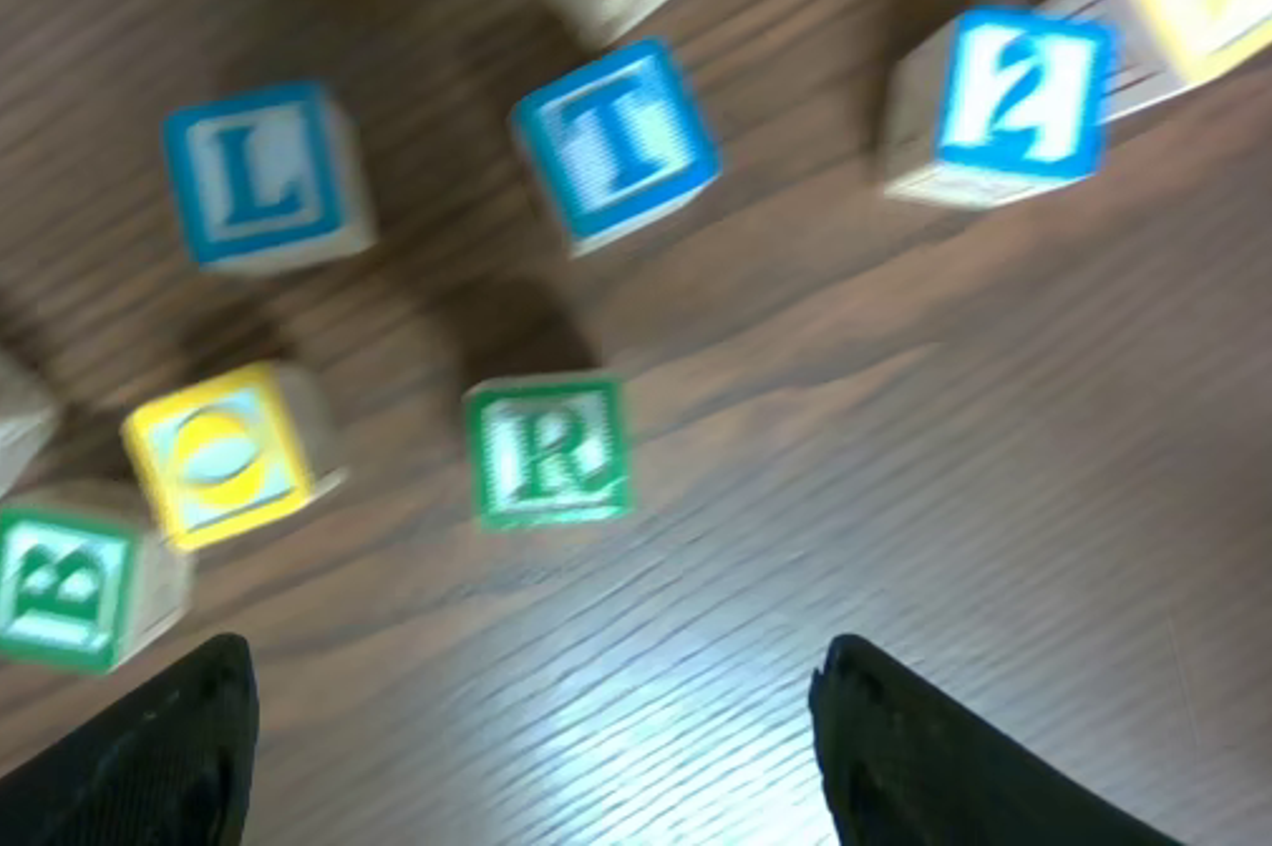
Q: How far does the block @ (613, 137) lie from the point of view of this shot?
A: 15.6 centimetres
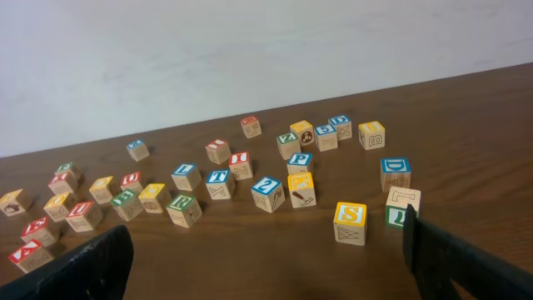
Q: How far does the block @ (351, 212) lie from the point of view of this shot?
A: 27.7 centimetres
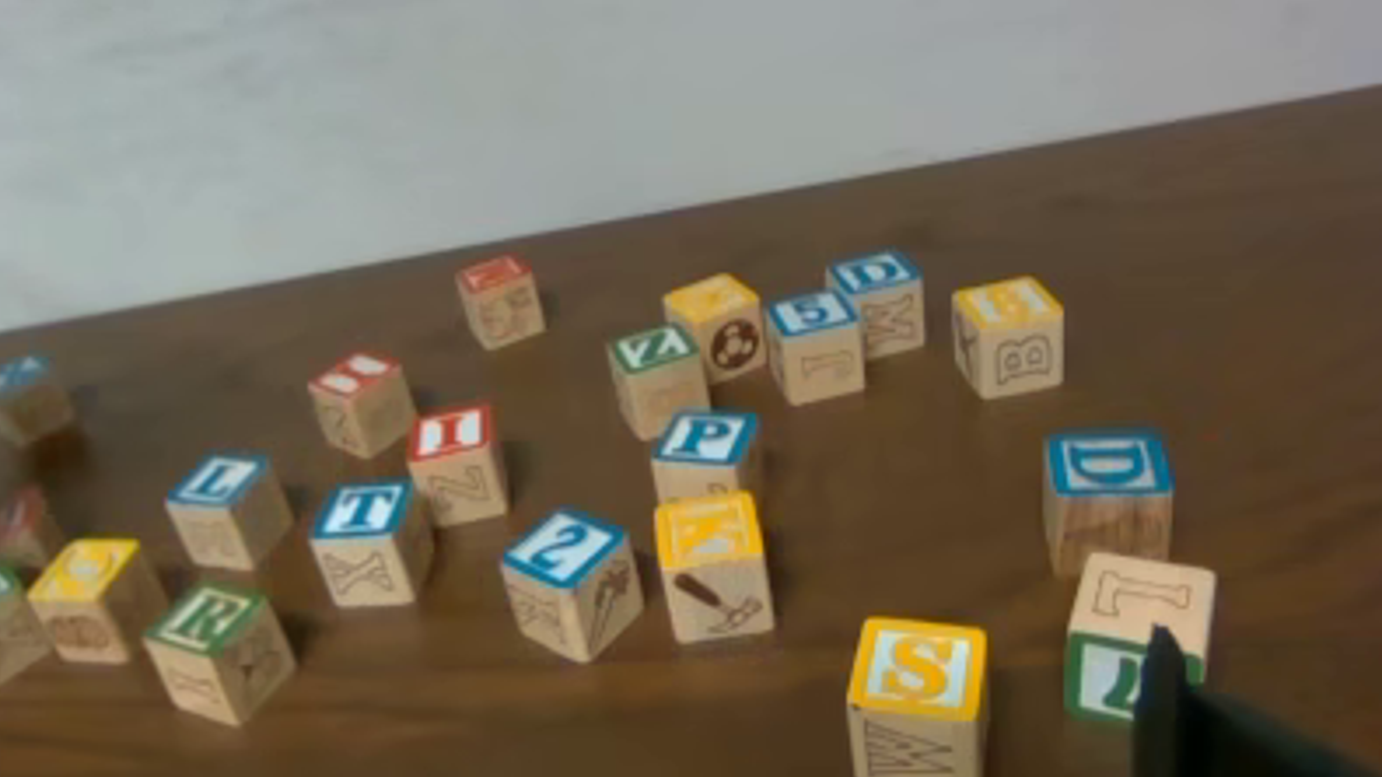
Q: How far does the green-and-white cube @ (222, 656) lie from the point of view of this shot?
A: 34.1 centimetres
